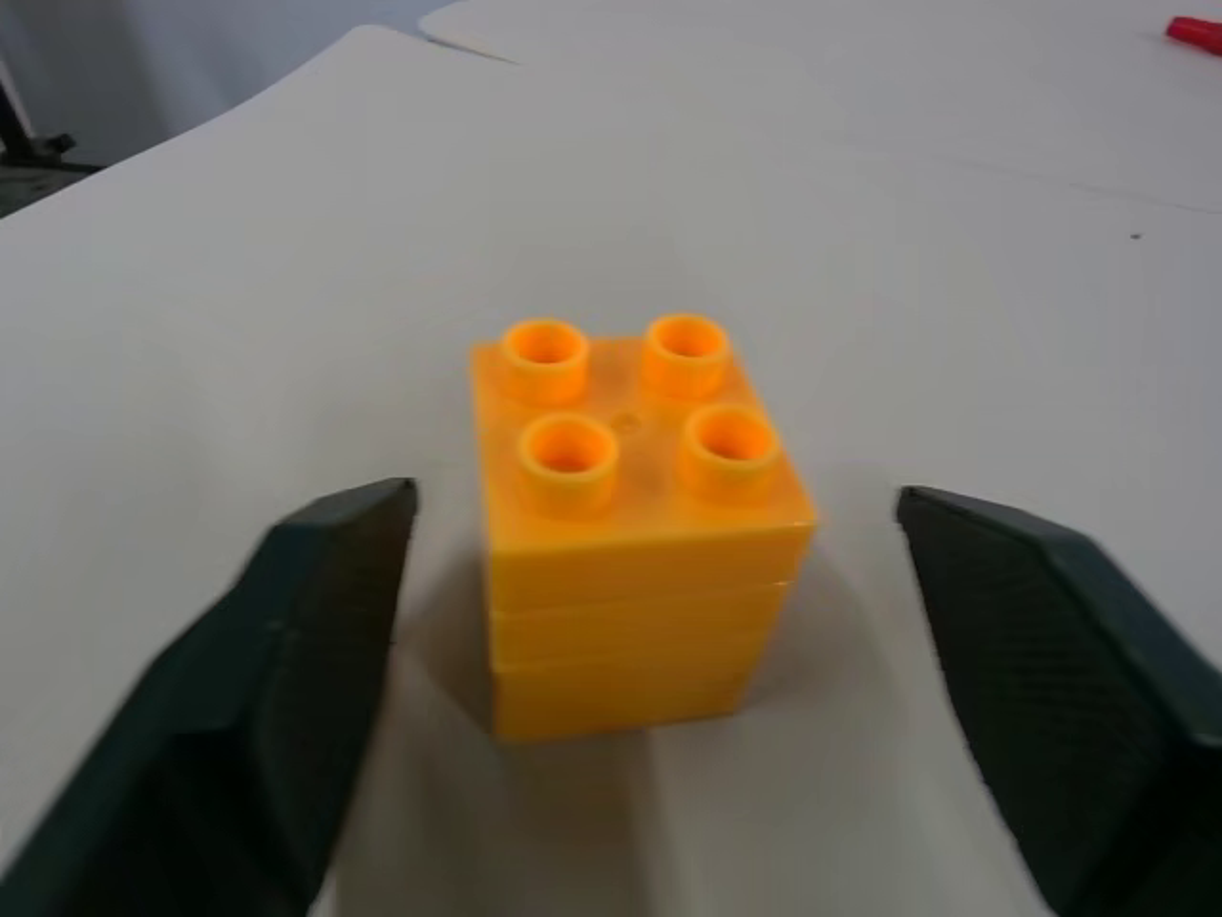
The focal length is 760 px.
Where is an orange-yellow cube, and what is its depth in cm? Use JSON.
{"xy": [638, 535], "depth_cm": 7.5}
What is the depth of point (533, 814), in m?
0.09
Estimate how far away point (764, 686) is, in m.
0.10
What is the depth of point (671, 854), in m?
0.09
